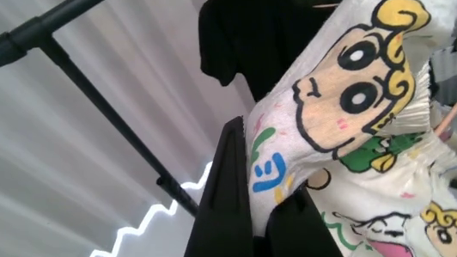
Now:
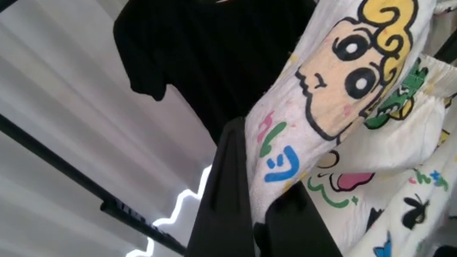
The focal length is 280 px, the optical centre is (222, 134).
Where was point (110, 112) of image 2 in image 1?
[168, 77]
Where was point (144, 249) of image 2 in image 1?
[168, 207]
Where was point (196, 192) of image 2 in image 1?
hidden
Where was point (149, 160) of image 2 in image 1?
[192, 129]
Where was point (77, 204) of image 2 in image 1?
[121, 155]
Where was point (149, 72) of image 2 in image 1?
[223, 57]
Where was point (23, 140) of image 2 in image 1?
[108, 112]
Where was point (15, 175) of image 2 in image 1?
[75, 119]
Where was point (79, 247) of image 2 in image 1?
[114, 192]
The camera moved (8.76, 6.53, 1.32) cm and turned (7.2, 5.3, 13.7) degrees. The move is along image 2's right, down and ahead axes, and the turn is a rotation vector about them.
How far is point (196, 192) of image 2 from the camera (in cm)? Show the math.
Match in image 1: hidden, so can't triangulate
Estimated depth ≈ 145.8 cm
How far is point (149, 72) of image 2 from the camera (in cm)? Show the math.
Match in image 1: (223, 57)
Lens distortion: small
With the camera's turn undone = (223, 57) rotated by (-7.2, -5.3, -13.7) degrees = (184, 98)
Parallax in x = 184 − 149 = 35 px
Pixels from centre = 184 − 222 = -38 px
Depth = (focal length × move right − pixels from centre × move ahead) ÷ parallax = (280 × 8.76 − (-38) × 1.32) ÷ 35 = (2452.8 − (-50.16)) ÷ 35 = 2502.96 ÷ 35 = 71.5 cm
